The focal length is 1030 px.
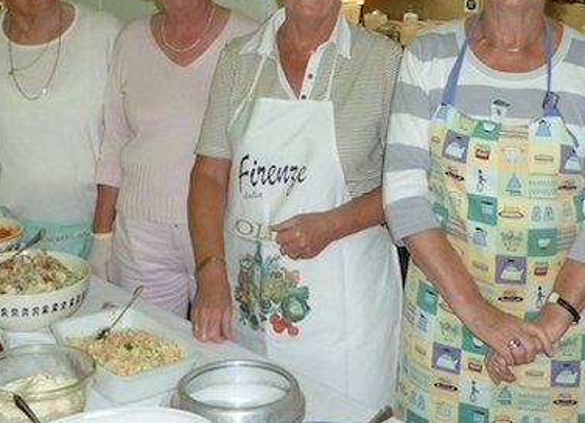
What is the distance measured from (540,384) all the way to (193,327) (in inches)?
26.5

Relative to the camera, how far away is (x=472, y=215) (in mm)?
1956

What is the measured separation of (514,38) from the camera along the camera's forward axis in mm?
1936

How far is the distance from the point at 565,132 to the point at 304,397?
26.3 inches

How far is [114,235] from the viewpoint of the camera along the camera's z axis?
2678 millimetres

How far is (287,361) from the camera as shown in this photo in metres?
2.23

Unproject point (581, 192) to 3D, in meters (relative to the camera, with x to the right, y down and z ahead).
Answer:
(0.53, -0.04, 1.93)

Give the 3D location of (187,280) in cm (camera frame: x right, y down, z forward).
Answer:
(-27, 18, 265)

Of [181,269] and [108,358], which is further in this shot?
[181,269]

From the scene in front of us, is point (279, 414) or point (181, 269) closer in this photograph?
point (279, 414)

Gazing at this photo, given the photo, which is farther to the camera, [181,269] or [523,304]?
[181,269]

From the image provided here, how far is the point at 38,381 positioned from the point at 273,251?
66 cm

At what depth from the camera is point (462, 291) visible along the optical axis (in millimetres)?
1939

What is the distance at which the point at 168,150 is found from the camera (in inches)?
98.8

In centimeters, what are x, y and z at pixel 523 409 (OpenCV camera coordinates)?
(43, 37, 198)

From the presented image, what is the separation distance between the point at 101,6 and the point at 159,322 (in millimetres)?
2328

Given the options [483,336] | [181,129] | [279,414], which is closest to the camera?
[279,414]

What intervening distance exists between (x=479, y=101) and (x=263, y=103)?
48 centimetres

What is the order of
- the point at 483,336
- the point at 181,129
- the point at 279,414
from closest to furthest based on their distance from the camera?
the point at 279,414 < the point at 483,336 < the point at 181,129

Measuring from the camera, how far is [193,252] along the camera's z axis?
8.25 ft

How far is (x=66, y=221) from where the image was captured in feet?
8.98

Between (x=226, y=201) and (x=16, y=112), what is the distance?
2.39 feet

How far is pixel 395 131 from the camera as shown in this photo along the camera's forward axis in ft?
6.57
